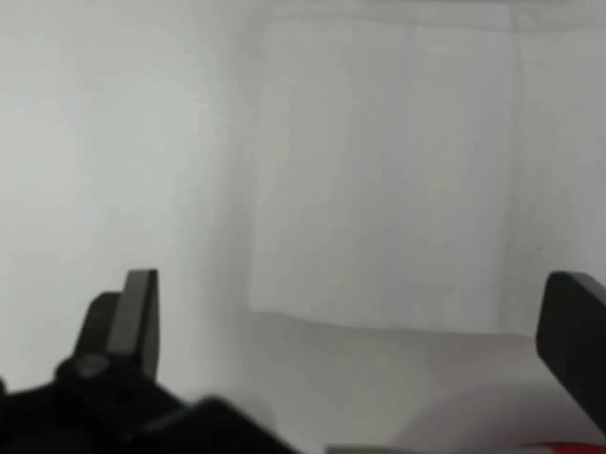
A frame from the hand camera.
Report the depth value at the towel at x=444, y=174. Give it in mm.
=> 339
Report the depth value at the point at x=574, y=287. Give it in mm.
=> 158
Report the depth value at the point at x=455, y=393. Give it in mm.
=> 362
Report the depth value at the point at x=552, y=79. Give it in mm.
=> 333
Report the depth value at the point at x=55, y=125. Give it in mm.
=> 345
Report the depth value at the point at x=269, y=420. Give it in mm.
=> 364
